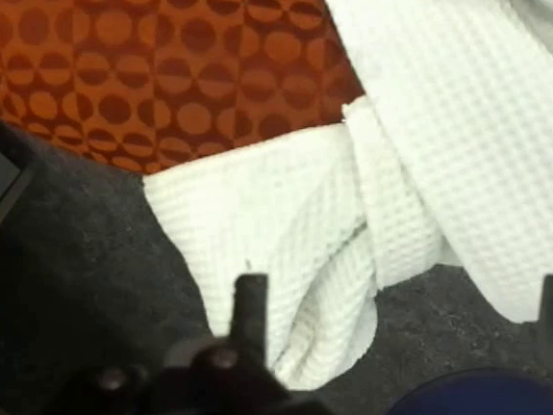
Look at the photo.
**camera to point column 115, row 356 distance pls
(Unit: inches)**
63.3

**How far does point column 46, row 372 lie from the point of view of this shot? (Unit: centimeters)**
165.0

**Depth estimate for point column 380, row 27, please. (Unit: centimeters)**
24.3

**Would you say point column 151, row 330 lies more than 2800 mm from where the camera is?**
nope

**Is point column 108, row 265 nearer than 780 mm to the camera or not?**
nope

